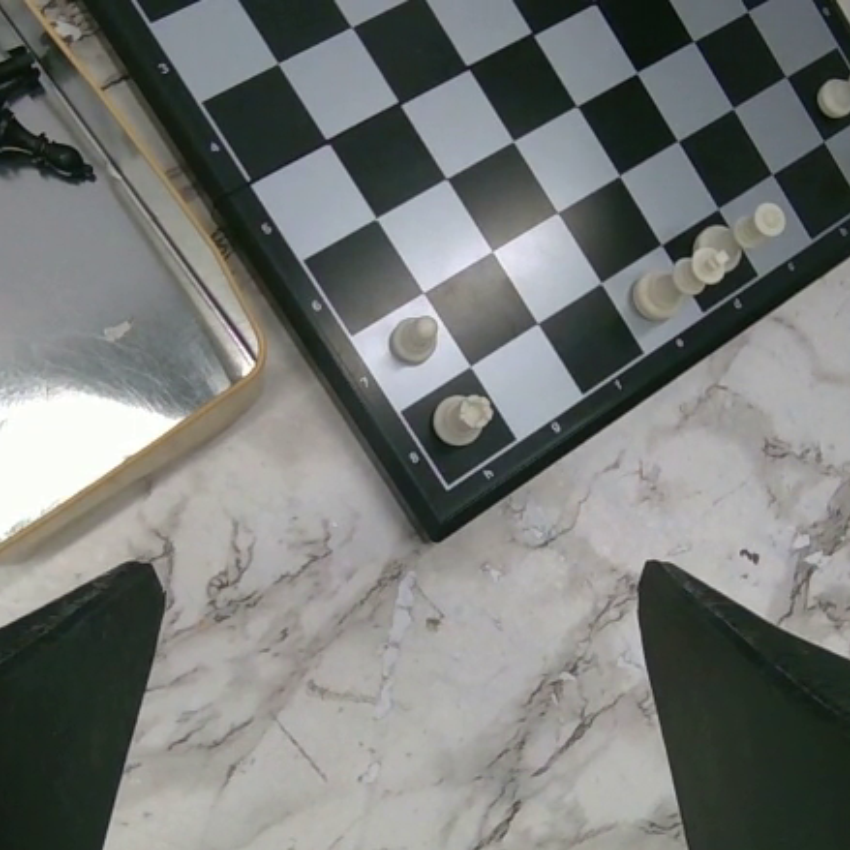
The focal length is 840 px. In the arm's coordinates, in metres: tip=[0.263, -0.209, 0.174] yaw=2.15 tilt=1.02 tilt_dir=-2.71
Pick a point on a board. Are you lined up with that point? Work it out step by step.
Board: at (467, 155)
Spot straight below the gripper: (309, 584)
Error right in the picture ≈ 0.054 m
Error up in the picture ≈ 0.159 m
Picture right, in the arm's axes = (cos(yaw), sin(yaw)) = (cos(2.15), sin(2.15)) = (-0.547, 0.837)
Picture up, in the arm's axes = (-sin(yaw), cos(yaw)) = (-0.837, -0.547)
Move = error right × picture right + error up × picture up = 0.054 × (-0.547, 0.837) + 0.159 × (-0.837, -0.547) = (-0.163, -0.042) m
Target = tip + move = (0.263, -0.209) + (-0.163, -0.042) = (0.100, -0.251) m
Length of the move = √((-0.163)² + (-0.042)²) = 0.168 m
Lined up (within 0.02 m)? 0.168 ≥ 0.02, so no
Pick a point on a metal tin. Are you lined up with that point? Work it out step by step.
Metal tin: at (4, 378)
Spot straight below the gripper: (309, 584)
Error right in the picture ≈ -0.104 m
Error up in the picture ≈ 0.068 m
Picture right, in the arm's axes = (cos(yaw), sin(yaw)) = (cos(2.15), sin(2.15)) = (-0.547, 0.837)
Picture up, in the arm's axes = (-sin(yaw), cos(yaw)) = (-0.837, -0.547)
Move = error right × picture right + error up × picture up = -0.104 × (-0.547, 0.837) + 0.068 × (-0.837, -0.547) = (0.000, -0.124) m
Target = tip + move = (0.263, -0.209) + (0.000, -0.124) = (0.263, -0.333) m
Length of the move = √(0.000² + (-0.124)²) = 0.124 m
Lined up (within 0.02 m)? 0.124 ≥ 0.02, so no
